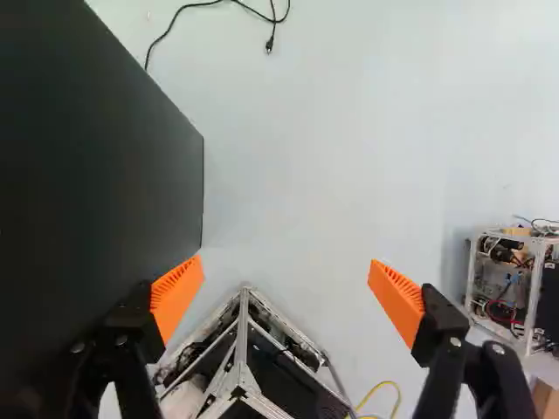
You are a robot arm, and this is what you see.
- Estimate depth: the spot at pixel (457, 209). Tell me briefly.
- The spot at pixel (457, 209) sits about 117.1 cm away.
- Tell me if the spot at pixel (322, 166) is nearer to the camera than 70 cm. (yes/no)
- No
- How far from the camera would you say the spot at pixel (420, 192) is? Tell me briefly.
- Looks like 110.6 cm.
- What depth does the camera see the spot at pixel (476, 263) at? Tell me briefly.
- 121.0 cm or so.
